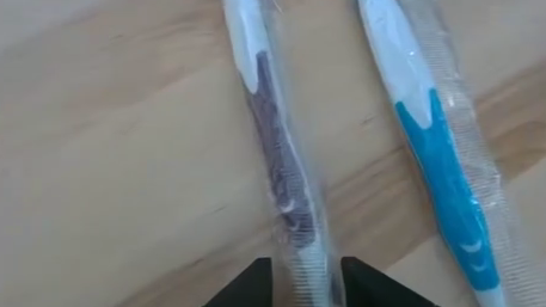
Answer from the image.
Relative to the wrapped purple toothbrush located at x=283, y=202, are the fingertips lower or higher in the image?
lower
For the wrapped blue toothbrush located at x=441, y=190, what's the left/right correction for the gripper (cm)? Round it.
right 4 cm
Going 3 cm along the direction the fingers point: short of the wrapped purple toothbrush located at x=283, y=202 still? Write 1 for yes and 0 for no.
0
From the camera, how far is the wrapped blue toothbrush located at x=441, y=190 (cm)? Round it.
11 cm
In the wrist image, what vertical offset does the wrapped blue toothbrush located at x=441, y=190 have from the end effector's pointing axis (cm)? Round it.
up 2 cm
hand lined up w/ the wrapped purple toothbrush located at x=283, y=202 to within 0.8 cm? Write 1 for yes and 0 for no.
0
